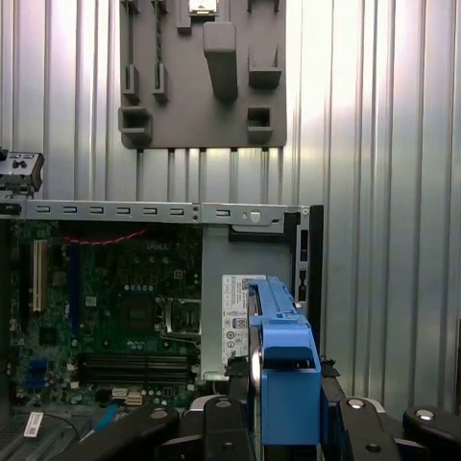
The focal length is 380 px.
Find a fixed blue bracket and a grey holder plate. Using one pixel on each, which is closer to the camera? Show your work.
Fixed blue bracket: pixel (291, 378), depth ≈ 13.0 cm
Grey holder plate: pixel (172, 109), depth ≈ 47.5 cm
Depths: 13.0 < 47.5
Answer: fixed blue bracket
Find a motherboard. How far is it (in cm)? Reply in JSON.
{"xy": [104, 322], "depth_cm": 46.8}
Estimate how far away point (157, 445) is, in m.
0.099
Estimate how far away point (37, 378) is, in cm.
46.7
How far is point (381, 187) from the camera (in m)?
0.489
